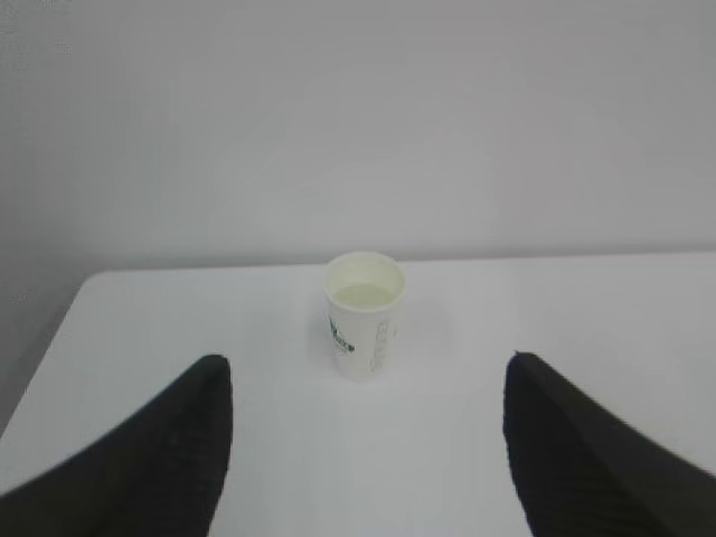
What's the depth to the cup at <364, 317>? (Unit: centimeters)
Looks like 50.5 cm.
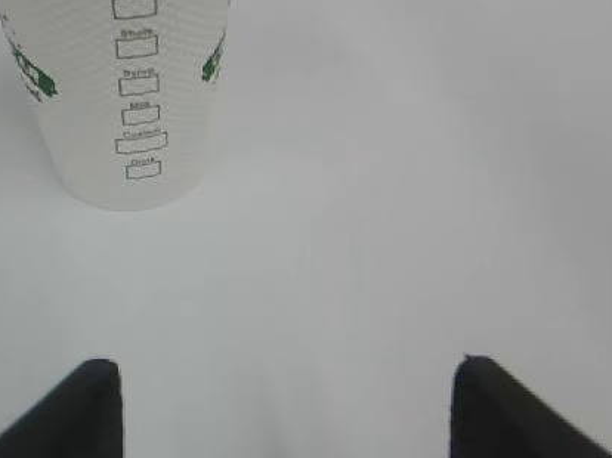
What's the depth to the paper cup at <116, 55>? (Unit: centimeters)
Looks like 20.4 cm.
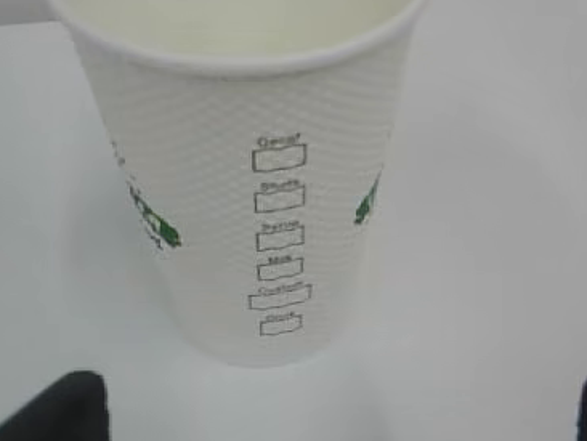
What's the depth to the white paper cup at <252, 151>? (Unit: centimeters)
Looks like 16.8 cm.
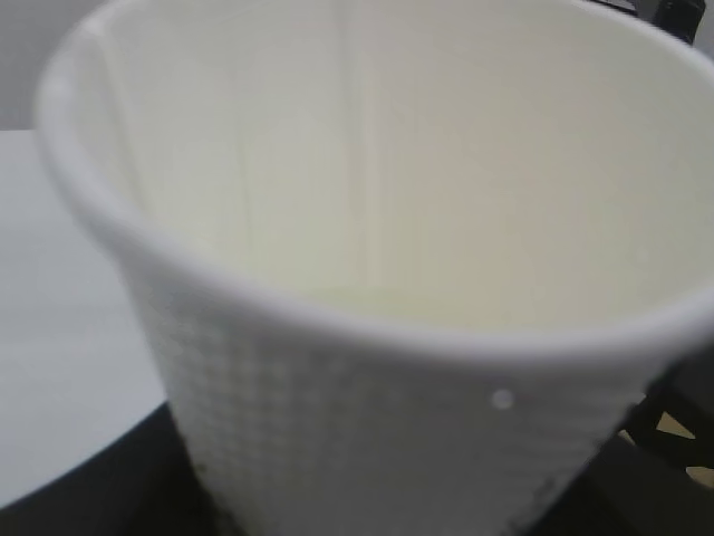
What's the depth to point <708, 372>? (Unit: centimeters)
Looks like 36.2 cm.
